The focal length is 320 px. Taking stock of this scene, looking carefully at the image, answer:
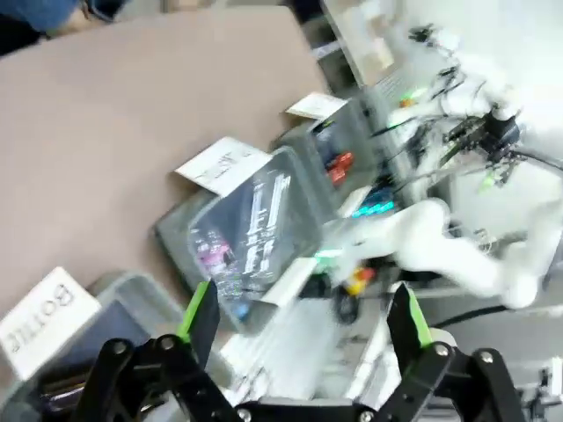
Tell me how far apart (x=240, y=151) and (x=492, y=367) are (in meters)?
0.47

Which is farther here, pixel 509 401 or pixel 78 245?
pixel 78 245

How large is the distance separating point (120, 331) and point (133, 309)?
0.126 feet

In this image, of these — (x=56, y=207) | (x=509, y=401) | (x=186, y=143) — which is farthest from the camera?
(x=186, y=143)

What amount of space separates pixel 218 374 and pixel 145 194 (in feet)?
0.91

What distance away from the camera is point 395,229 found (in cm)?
76.8

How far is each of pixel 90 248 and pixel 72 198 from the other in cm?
7.1

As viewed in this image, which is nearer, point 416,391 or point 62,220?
point 416,391

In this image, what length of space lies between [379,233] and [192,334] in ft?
2.46

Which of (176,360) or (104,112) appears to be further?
(104,112)

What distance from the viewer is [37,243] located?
0.32 metres

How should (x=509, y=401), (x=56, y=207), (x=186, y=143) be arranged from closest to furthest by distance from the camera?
(x=509, y=401)
(x=56, y=207)
(x=186, y=143)

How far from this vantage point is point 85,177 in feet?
1.24

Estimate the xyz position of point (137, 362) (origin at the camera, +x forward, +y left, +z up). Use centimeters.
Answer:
(9.1, 4.5, -4.7)

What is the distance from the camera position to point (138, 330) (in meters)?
0.39

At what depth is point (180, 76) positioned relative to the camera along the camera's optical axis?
0.49 meters

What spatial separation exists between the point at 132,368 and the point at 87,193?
1.198 ft

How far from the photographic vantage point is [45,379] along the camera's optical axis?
0.914 ft

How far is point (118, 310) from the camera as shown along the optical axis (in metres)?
0.37

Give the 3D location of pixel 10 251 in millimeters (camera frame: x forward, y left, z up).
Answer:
(289, 316, -41)

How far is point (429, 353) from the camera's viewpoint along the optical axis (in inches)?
3.45

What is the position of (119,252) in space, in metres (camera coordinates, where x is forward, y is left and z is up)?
(0.406, 0.215, -0.048)

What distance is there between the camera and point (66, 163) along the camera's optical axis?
0.36 meters
